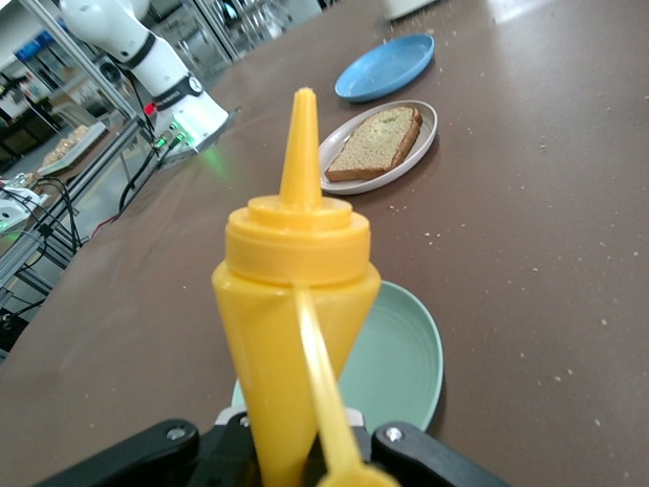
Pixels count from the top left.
<question>From where the camera sits, does the spot at pixel (239, 426) lie nearer than the spot at pixel (333, 34)?</question>
<answer>yes</answer>
<question>In this picture, how far from the camera is the spot at pixel (328, 53)? I need it in mm. Leave out the unit.</question>
<answer>1056</answer>
<question>Please tell me the depth of the spot at pixel (231, 104) as seen from the camera. I need it in mm. Leave out the unit.</question>
<answer>1170</answer>
<question>Give me the depth of the spot at pixel (168, 364). I need it in mm. Leave out the unit.</question>
<answer>498</answer>
<question>What's the camera depth reading for the spot at pixel (185, 157)? I need it in mm. Leave out the unit.</question>
<answer>1032</answer>
<question>Guess how far the spot at pixel (514, 415) is from the lens. I need it in mm. Leave out the unit.</question>
<answer>277</answer>
